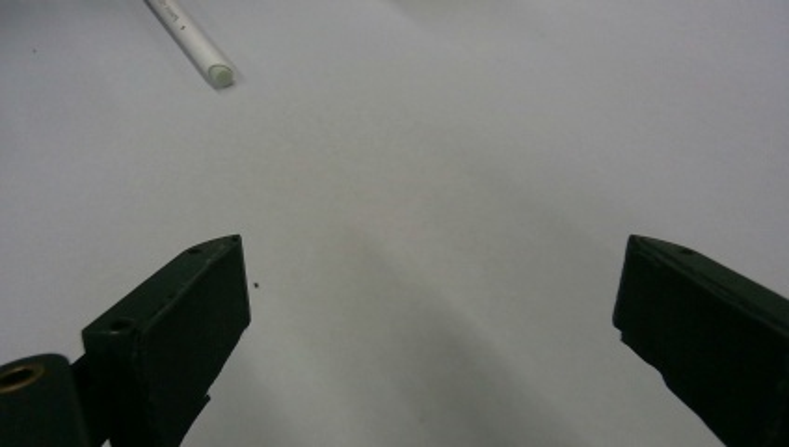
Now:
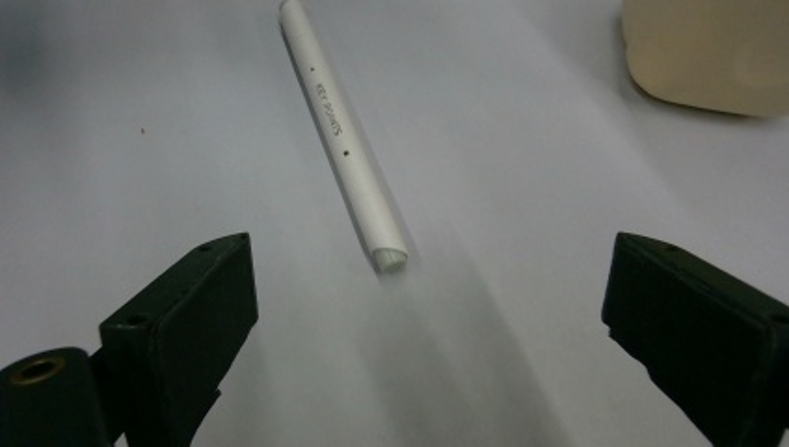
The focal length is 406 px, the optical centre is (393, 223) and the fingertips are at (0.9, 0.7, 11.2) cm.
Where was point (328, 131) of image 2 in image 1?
[171, 22]
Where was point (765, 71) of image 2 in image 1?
out of view
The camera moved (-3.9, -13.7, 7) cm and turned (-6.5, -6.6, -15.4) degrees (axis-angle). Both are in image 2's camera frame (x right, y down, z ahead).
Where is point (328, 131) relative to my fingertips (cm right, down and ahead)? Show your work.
In image 1: (171, 22)
Lens distortion: small
Corrected for the turn = (171, 22) rotated by (6.5, 6.6, 15.4) degrees = (282, -75)
Shift in y = -75 - 131 = -206 px
Pixels from centre = -75 - 223 = -298 px
Depth = (focal length * move down - pixels from centre * move ahead) / shift = (406 * (-13.7) - (-298) * 7) / (-206) = (-5562.2 - (-2086)) / (-206) = -3476.2 / (-206) = 16.9 cm
Right of the camera = (x - centre x) * depth / focal length = (328 - 393) * 16.9 / 406 = -2.7 cm
Down from the camera = (y - centre y) * depth / focal length = (131 - 223) * 16.9 / 406 = -3.8 cm
Offset = (right, down, depth) - fingertips = (-2.7, -3.8, 16.9) - (0.9, 0.7, 11.2) = (-3.6, -4.5, 5.7) cm
Between the fingers? no
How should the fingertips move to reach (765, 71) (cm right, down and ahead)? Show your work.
In image 1: out of view, so can't triangulate
Depth ~ 16.3 cm
Right of the camera ~ 15.1 cm
Down from the camera ~ -6.1 cm
Offset = (right, down, depth) - fingertips = (15.1, -6.1, 16.3) - (0.9, 0.7, 11.2) = (14.2, -6.8, 5.1) cm
Between the fingers? no
